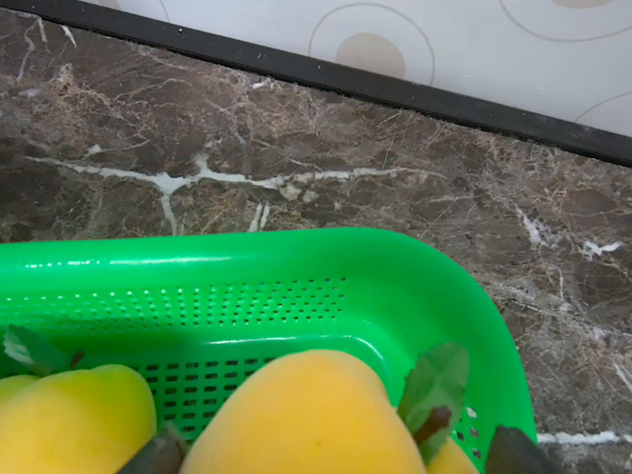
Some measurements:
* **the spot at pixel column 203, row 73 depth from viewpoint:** 28.7 cm.
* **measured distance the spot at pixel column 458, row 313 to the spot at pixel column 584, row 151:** 22.0 cm.
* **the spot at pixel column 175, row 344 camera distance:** 23.5 cm.
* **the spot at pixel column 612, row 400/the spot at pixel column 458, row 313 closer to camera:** The spot at pixel column 458, row 313.
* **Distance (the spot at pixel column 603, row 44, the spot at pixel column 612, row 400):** 21.3 cm.
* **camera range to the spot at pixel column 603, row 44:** 23.3 cm.
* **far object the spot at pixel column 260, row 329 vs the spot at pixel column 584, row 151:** The spot at pixel column 584, row 151.
